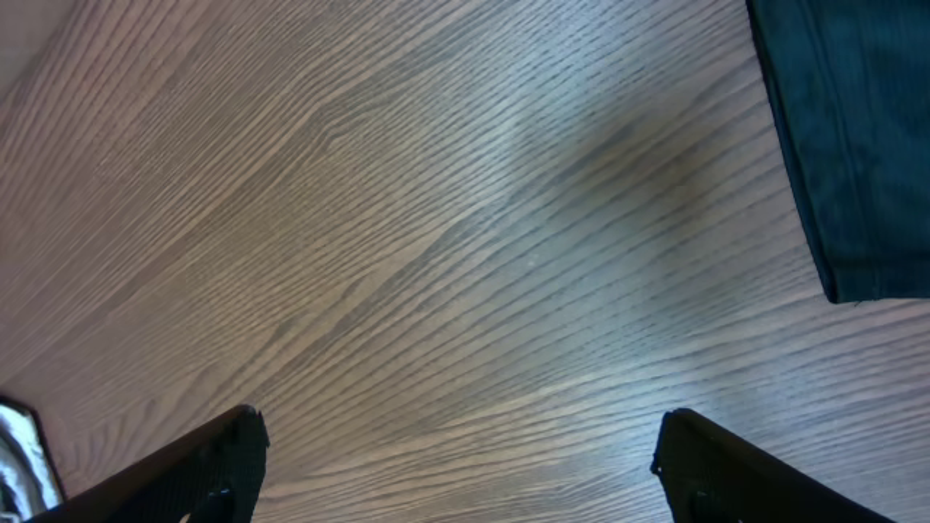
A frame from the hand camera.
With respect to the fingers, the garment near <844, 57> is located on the right.
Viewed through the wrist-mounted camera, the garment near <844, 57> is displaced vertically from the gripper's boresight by 0.067 m up.
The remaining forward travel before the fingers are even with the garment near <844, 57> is 0.148 m.
